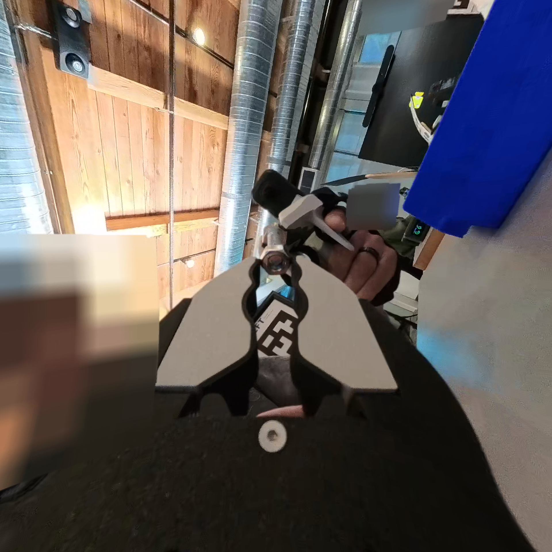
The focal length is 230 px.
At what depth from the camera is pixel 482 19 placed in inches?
103.07

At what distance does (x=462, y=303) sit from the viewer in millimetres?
271

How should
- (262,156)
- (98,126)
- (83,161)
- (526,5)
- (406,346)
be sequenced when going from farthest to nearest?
1. (262,156)
2. (98,126)
3. (83,161)
4. (526,5)
5. (406,346)

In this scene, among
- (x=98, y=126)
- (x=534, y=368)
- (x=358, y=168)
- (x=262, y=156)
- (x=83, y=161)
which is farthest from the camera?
(x=358, y=168)

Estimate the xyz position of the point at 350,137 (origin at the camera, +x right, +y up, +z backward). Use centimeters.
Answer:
(150.7, 280.2, -467.7)

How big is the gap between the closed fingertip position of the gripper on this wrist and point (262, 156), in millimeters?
4214

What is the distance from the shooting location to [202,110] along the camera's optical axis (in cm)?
252.5

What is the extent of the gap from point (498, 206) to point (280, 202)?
0.245 m

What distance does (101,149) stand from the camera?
2.173 meters

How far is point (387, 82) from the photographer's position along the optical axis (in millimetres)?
3168

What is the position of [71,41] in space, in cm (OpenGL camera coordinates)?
(-112.5, 129.1, -127.6)

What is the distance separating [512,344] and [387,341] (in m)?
0.144

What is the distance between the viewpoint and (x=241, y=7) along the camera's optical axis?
7.550 ft

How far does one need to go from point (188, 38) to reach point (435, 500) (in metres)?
3.565

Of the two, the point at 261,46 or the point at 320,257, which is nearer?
the point at 320,257

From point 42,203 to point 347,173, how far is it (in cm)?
486.6

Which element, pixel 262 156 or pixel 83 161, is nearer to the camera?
pixel 83 161

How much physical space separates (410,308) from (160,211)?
15.142 ft

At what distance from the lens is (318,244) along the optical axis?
0.765 ft

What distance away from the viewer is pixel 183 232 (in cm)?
333.2

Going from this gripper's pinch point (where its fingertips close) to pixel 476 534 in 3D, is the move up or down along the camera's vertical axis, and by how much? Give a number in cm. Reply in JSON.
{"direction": "down", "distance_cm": 5.2}

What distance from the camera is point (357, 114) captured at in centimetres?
450.7

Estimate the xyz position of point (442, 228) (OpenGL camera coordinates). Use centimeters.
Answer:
(20.4, 5.8, -28.3)

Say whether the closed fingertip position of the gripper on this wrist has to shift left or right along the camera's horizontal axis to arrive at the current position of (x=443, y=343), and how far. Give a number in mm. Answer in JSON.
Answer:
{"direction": "right", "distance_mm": 194}

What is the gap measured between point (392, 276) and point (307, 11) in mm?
3936

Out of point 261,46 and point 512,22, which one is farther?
point 261,46

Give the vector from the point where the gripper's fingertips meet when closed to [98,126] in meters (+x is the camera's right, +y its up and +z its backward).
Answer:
(-1.601, 1.335, -1.942)
